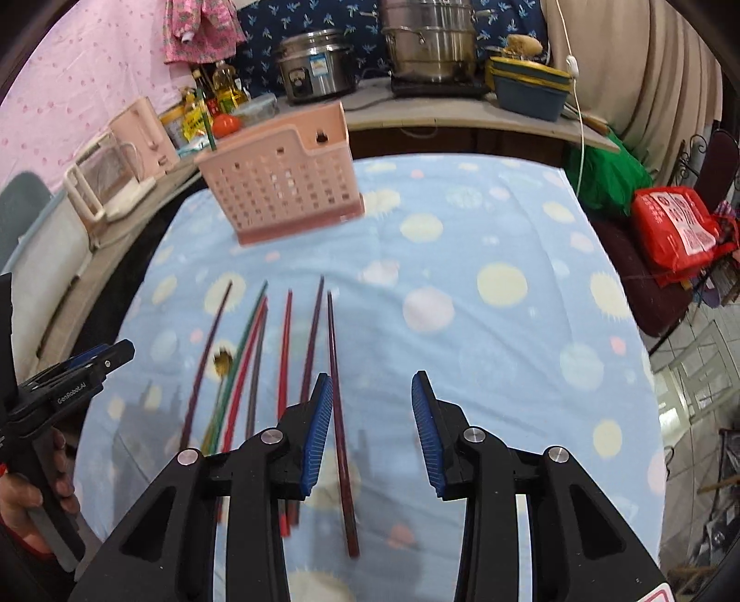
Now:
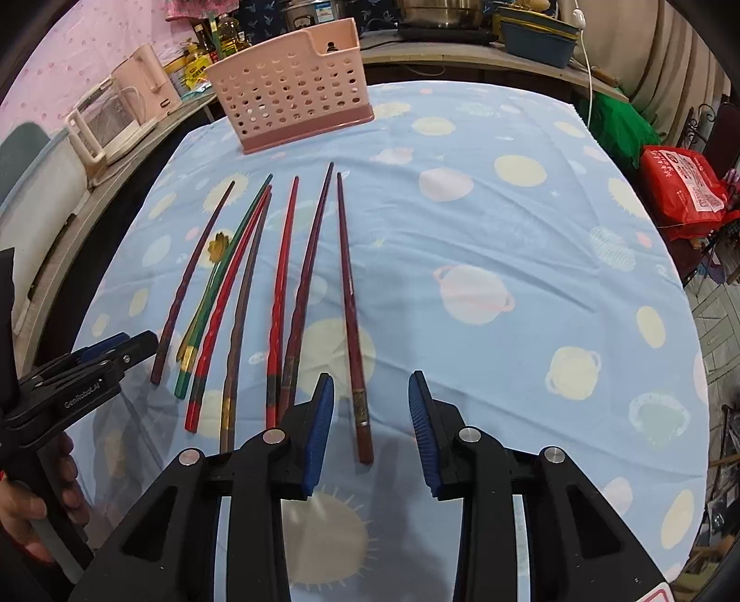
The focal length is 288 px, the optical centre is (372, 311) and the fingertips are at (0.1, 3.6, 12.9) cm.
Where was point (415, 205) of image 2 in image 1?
[399, 338]
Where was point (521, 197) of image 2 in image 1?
[499, 320]
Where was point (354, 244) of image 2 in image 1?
[343, 379]
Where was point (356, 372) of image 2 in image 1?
[344, 482]
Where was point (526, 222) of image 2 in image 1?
[499, 352]
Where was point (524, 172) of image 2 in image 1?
[505, 287]
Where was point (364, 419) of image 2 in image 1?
[353, 527]
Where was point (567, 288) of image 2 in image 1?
[528, 418]
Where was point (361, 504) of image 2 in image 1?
[351, 581]
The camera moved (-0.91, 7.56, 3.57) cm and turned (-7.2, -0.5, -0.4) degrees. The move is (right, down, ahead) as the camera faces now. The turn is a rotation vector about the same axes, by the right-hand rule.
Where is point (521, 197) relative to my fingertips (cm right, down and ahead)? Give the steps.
Same point in image 1: (499, 320)
Lens distortion: too large to triangulate
Depth by eye: about 20.5 cm
Right of the camera: about 12.7 cm
Down from the camera: about -9.6 cm
From the fingertips = (right, down, depth) - fingertips = (12.7, -9.6, 20.5) - (0.1, 3.6, 12.9) = (12.6, -13.2, 7.6) cm
Would closing now pinch that exact spot? no
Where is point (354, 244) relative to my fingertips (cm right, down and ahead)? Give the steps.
Same point in image 1: (343, 379)
Lens distortion: small
Without the rotation = (343, 379) rotated by (7.2, 0.5, 0.4) degrees = (346, 341)
Disparity in y = 341 - 244 = 97 px
Pixels from centre = 341 - 311 = 30 px
Depth = (focal length * move down - pixels from centre * move ahead) / disparity = (288 * 7.56 - 30 * 3.57) / 97 = (2177.28 - 107.1) / 97 = 2070.18 / 97 = 21.3 cm
Right of the camera = (x - centre x) * depth / focal length = (354 - 372) * 21.3 / 288 = -1.3 cm
Down from the camera = (y - centre y) * depth / focal length = (244 - 311) * 21.3 / 288 = -5.0 cm
From the fingertips = (right, down, depth) - fingertips = (-1.3, -5.0, 21.3) - (0.1, 3.6, 12.9) = (-1.4, -8.6, 8.4) cm
Would closing now pinch that exact spot? no
